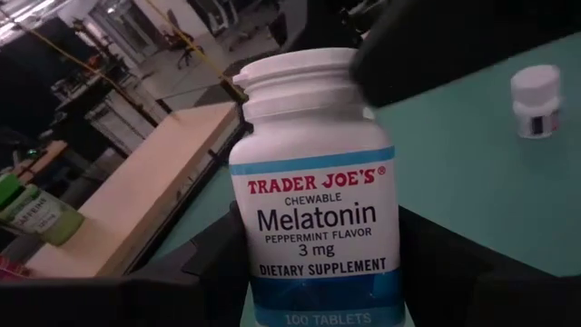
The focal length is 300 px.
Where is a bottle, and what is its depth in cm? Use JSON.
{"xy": [311, 163], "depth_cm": 7.4}
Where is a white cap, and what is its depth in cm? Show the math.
Location: (536, 83)
Opposite edges: (535, 65), (535, 106)
Size in the image = 106 - 65 = 41 px
Real size ≈ 3.9 cm
Distance = focal length · real size / size in the image = 300 · 3.9 / 41 = 28.5 cm
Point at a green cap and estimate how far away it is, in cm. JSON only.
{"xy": [11, 184], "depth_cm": 33.6}
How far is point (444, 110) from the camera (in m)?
0.388
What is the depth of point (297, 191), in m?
0.076
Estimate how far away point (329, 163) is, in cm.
7.4
